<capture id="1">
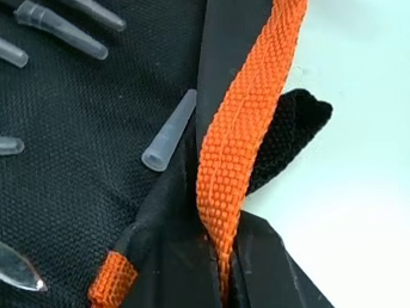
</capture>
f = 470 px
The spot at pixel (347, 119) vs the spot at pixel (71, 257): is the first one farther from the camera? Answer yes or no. Yes
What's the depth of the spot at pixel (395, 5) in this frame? 15.8 centimetres
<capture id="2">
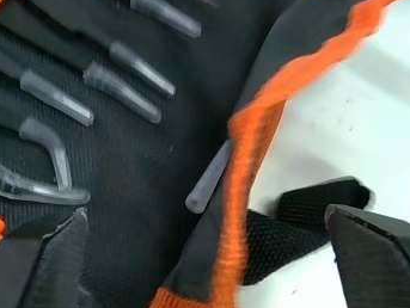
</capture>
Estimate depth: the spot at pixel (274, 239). 12.2 centimetres
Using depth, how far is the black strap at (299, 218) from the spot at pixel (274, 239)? 1.4 centimetres
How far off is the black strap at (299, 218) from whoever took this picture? 13.2 centimetres
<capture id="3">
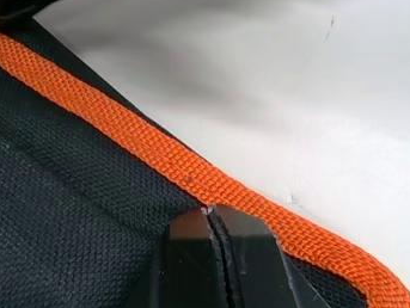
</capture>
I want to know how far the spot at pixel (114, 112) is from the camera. 11.5 centimetres
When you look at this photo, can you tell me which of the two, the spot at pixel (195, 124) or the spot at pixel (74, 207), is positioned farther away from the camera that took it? The spot at pixel (195, 124)
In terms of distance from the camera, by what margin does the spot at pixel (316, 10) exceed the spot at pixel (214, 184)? 4.4 centimetres
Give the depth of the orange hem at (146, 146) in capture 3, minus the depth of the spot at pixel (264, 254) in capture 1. 3.8 centimetres
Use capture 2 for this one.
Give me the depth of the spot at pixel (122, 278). 12.2 centimetres
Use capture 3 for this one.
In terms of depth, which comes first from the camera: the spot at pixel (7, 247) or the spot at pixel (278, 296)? The spot at pixel (278, 296)
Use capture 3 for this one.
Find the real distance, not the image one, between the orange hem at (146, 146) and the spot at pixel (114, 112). 1.3 centimetres
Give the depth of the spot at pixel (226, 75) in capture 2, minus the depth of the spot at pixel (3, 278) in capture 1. 8.1 centimetres
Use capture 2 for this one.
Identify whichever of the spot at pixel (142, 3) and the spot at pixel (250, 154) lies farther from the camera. The spot at pixel (142, 3)
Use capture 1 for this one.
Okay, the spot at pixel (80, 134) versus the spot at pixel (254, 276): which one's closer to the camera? The spot at pixel (254, 276)
